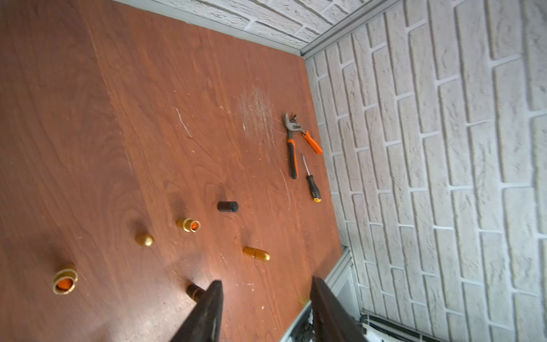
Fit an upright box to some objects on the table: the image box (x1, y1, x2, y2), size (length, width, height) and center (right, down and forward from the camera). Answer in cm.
gold tube: [52, 263, 78, 295], [2.2, 1.8, 4.9], [-24.4, 11.8, 21.7] cm
gold tube: [135, 233, 154, 247], [1.6, 1.4, 3.5], [-19.4, 9.6, 28.1] cm
gold tube: [176, 218, 201, 233], [1.9, 1.7, 5.5], [-14.5, 8.4, 31.9] cm
black cylinder: [217, 201, 238, 213], [1.6, 1.6, 4.7], [-9.4, 6.6, 37.9] cm
gold tube: [243, 247, 271, 261], [1.8, 1.5, 6.6], [-4.0, 16.3, 40.6] cm

